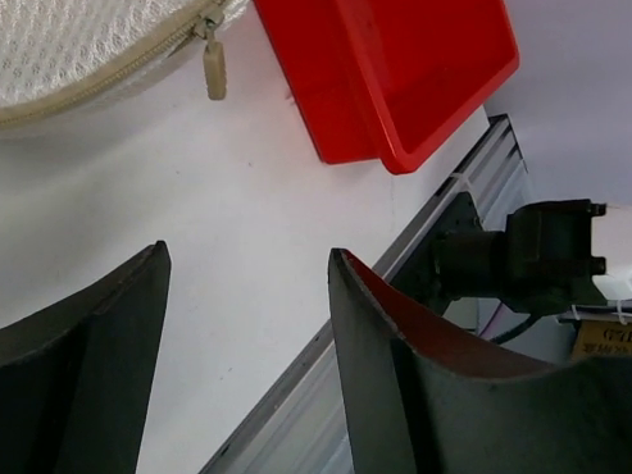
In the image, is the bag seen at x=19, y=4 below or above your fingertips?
above
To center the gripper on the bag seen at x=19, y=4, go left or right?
left
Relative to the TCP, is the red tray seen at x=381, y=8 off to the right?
yes
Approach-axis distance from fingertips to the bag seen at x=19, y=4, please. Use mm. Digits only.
39
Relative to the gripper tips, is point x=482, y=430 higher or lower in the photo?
lower
